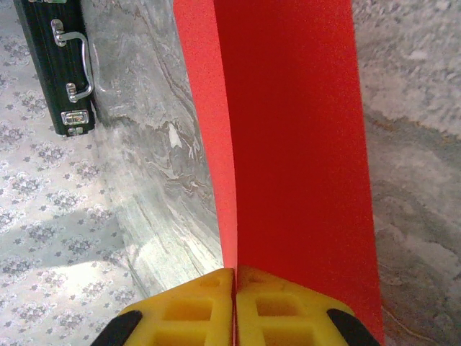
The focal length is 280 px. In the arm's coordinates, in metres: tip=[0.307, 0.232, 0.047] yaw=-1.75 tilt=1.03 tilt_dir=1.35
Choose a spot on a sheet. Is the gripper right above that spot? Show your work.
Sheet: pixel (288, 130)
Going straight down, the gripper lands at: (270, 263)
Error right in the picture ~ -0.002 m
Error up in the picture ~ 0.046 m
Picture right, in the arm's axes = (cos(yaw), sin(yaw)) = (cos(-1.75), sin(-1.75)) = (-0.178, -0.984)
Picture up, in the arm's axes = (-sin(yaw), cos(yaw)) = (0.984, -0.178)
Move = error right * picture right + error up * picture up = -0.002 * (-0.178, -0.984) + 0.046 * (0.984, -0.178) = (0.046, -0.006) m
Goal = tip + move = (0.307, 0.232) + (0.046, -0.006) = (0.353, 0.226) m
Distance to move = sqrt(0.046**2 + (-0.006)**2) = 0.046 m
Lined up (within 0.02 m)? 0.046 >= 0.02, so no
